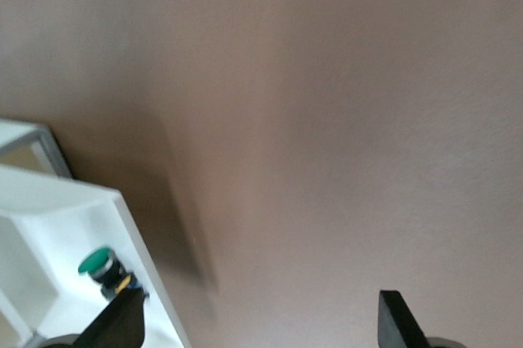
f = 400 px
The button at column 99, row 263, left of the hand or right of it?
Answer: left
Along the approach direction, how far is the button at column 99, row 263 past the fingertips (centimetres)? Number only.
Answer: 26.9
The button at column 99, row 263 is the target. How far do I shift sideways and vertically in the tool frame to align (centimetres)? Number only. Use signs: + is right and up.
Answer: -19.7, -7.5
